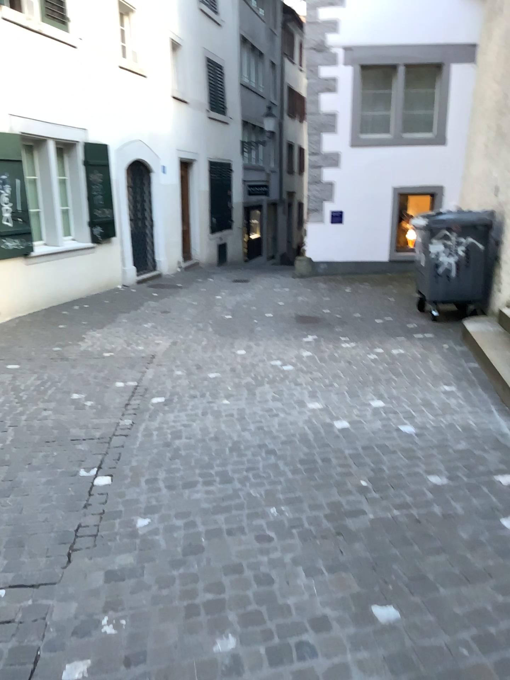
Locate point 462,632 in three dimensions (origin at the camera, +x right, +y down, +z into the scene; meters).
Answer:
(0.69, 1.00, 1.89)

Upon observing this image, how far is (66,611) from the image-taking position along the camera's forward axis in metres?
2.15

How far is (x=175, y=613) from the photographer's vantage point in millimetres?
2109

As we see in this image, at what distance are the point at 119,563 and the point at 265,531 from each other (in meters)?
0.67

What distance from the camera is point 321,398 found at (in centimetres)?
453

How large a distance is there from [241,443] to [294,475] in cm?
63

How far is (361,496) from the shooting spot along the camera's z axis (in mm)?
2902

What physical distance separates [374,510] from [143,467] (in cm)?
146

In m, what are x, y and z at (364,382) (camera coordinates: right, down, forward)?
(0.94, 0.43, 4.84)

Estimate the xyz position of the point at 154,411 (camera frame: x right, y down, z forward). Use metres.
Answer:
(-0.79, 0.63, 4.49)

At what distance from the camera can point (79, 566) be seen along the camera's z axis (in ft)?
8.07

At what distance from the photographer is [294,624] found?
199cm

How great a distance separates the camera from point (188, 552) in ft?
8.25

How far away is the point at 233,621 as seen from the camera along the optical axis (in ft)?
6.67

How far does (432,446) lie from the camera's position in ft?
11.4

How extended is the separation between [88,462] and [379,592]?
212 centimetres

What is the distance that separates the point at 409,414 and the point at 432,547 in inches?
66.9
